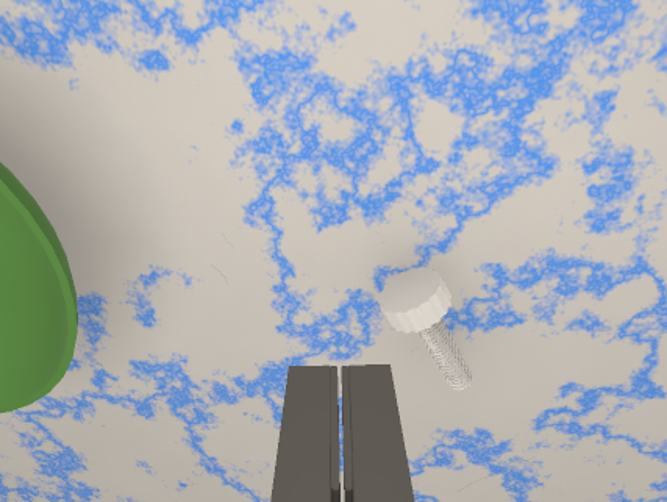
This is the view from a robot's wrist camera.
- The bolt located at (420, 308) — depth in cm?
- ~16.9 cm.
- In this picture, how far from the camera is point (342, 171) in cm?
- ~17.0 cm.
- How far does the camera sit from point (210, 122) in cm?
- ~16.5 cm.
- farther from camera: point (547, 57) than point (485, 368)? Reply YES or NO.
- NO.
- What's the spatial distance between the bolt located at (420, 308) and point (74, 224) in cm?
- ~13.4 cm.
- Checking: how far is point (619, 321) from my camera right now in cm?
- ~19.1 cm.
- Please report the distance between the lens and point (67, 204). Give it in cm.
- ~18.9 cm.
